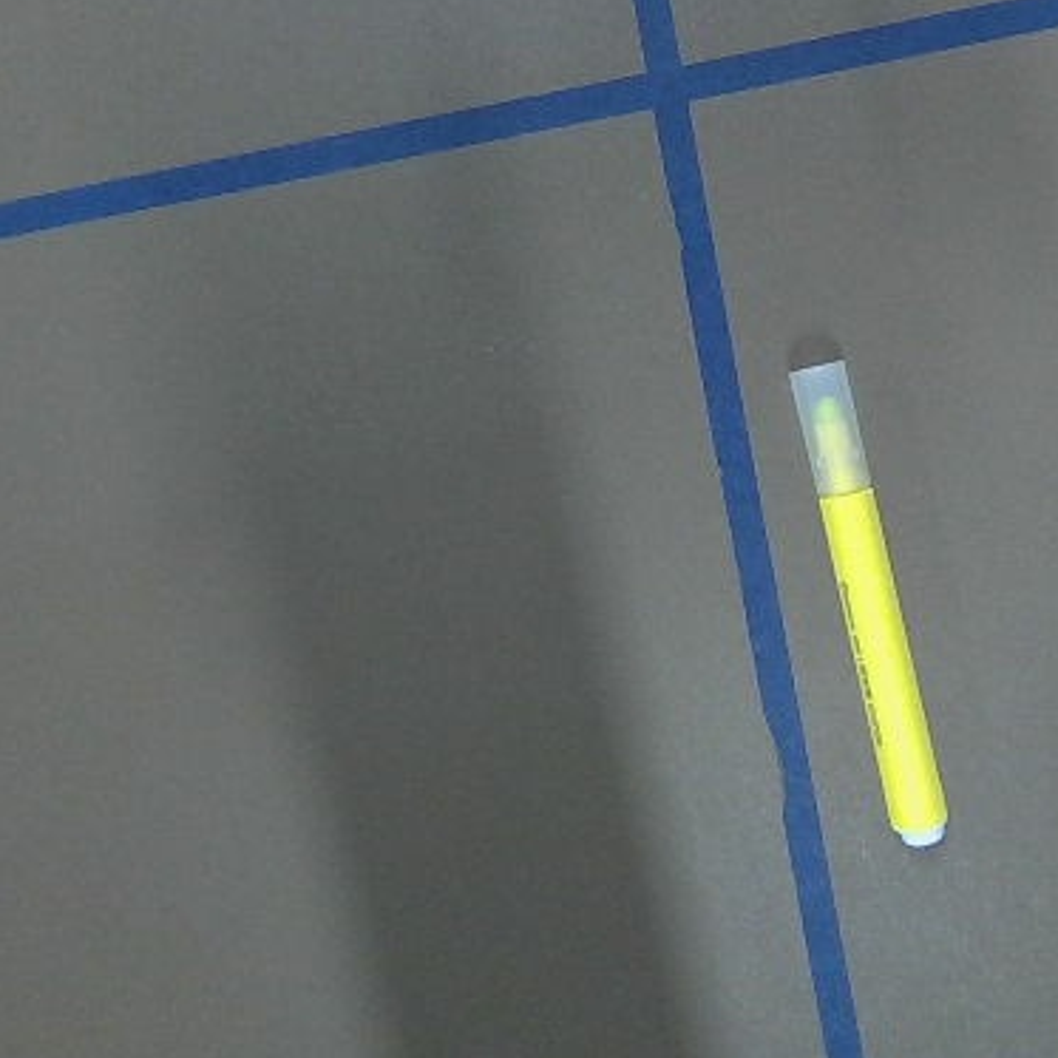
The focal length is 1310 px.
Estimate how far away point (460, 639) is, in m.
0.37
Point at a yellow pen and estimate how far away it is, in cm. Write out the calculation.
Position in the image: (823, 392)
Endpoints: (816, 368), (925, 846)
Size in the image = √((925 - 816)² + (846 - 368)²) = 490 px
Physical size ≈ 13.4 cm
Distance = focal length · physical size / size in the image = 1310 · 13.4 / 490 = 35.8 cm
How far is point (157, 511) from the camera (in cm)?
37.7
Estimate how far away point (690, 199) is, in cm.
36.7
